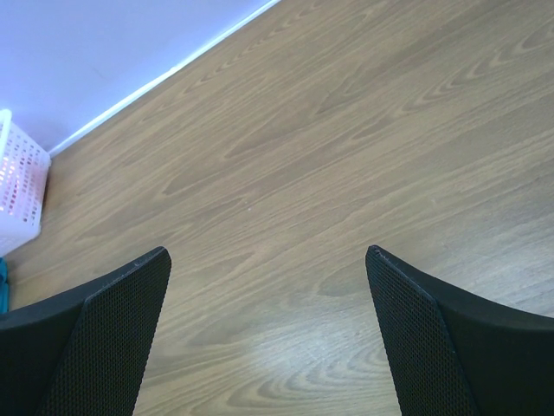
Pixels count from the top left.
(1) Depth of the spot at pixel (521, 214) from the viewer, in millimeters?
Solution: 266 millimeters
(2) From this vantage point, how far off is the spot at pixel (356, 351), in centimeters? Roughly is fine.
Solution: 29 centimeters
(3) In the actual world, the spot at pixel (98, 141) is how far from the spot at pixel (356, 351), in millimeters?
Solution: 578 millimeters
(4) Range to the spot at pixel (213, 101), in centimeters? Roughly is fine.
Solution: 51 centimeters
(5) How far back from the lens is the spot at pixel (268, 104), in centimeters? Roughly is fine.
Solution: 45 centimeters
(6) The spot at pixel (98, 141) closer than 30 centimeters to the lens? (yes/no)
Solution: No
